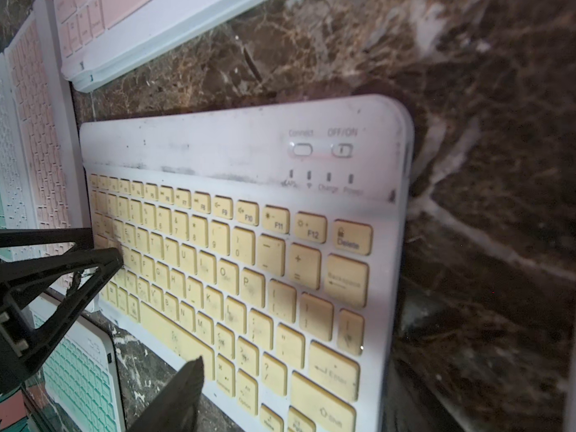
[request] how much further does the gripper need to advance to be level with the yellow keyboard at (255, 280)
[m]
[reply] About 0.035 metres along the axis.
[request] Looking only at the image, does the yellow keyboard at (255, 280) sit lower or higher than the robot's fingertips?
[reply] The yellow keyboard at (255, 280) is higher in the image.
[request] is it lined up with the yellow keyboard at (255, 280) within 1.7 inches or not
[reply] Yes.
